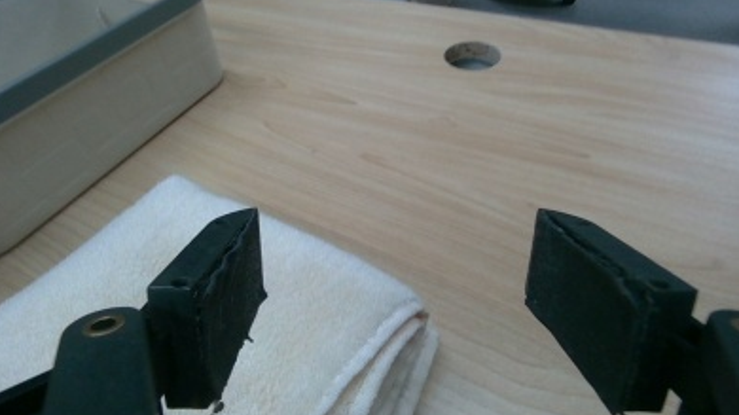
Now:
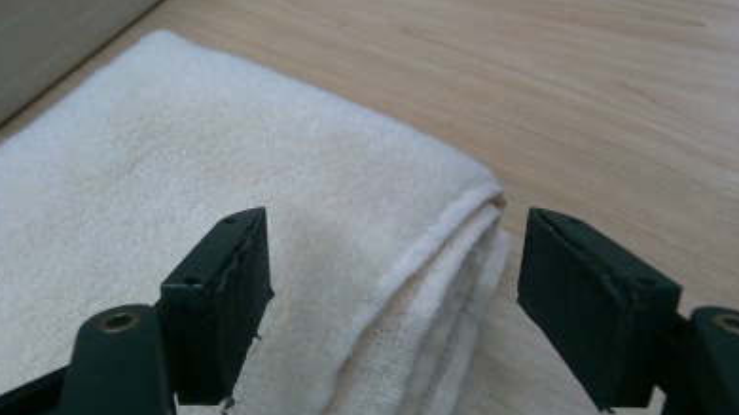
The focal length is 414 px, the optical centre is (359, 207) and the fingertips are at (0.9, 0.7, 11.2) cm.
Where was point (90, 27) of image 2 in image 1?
[107, 153]
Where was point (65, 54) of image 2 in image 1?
[86, 176]
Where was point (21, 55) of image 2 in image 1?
[51, 181]
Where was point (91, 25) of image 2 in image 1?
[109, 152]
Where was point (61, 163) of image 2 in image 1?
[101, 291]
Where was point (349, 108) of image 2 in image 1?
[316, 246]
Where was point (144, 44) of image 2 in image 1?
[163, 189]
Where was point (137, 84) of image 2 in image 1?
[158, 226]
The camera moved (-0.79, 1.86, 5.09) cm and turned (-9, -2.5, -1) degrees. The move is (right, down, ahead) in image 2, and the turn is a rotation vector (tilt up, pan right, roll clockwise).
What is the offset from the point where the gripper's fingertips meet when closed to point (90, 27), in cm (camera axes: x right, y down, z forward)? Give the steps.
Match in image 1: (107, 153)
Lens distortion: small
With the camera's turn undone = (107, 153) rotated by (9, 2.5, 1) degrees = (125, 83)
Parallax in y = 83 − 27 = 56 px
Pixels from centre = 83 − 207 = -124 px
Depth = (focal length × move down − pixels from centre × move ahead) / parallax = (414 × 1.86 − (-124) × 5.09) / 56 = (770.04 − (-631.16)) / 56 = 1401.2 / 56 = 25.0 cm
Right of the camera ≈ -16.5 cm
Down from the camera ≈ -11.1 cm
Offset = (right, down, depth) − fingertips = (-16.5, -11.1, 25.0) − (0.9, 0.7, 11.2) = (-17.4, -11.8, 13.8) cm
Is that point where the fingertips would close? no
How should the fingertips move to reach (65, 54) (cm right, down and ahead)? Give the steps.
Match in image 1: (86, 176)
Lens distortion: small
With the camera's turn undone = (86, 176) rotated by (9, 2.5, 1) degrees = (106, 106)
Parallax in y = 106 − 54 = 52 px
Pixels from centre = 106 − 207 = -101 px
Depth = (focal length × move down − pixels from centre × move ahead) / parallax = (414 × 1.86 − (-101) × 5.09) / 52 = (770.04 − (-514.09)) / 52 = 1284.13 / 52 = 24.7 cm
Right of the camera ≈ -17.8 cm
Down from the camera ≈ -9.3 cm
Offset = (right, down, depth) − fingertips = (-17.8, -9.3, 24.7) − (0.9, 0.7, 11.2) = (-18.7, -10.0, 13.5) cm
Is that point where the fingertips would close? no
